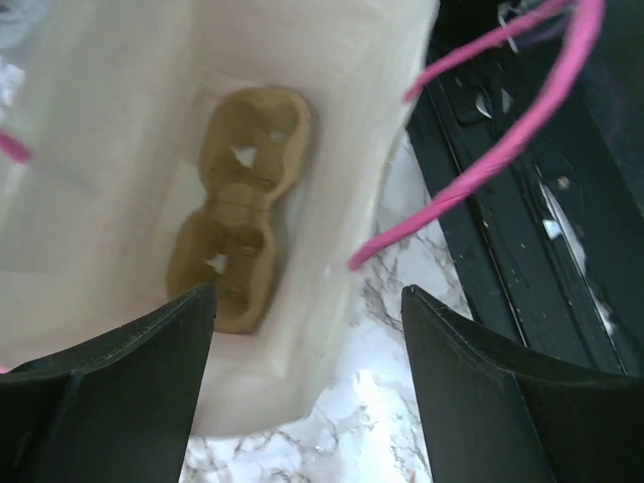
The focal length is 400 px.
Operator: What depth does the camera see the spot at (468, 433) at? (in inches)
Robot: 3.3 inches.
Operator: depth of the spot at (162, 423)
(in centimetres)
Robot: 10.1 centimetres.
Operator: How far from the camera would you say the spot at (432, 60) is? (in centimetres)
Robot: 39.1 centimetres.
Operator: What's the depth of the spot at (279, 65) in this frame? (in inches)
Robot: 13.3 inches.
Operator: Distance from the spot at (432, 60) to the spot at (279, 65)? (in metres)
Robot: 0.159 metres.
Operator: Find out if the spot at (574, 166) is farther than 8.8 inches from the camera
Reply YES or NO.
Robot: YES.
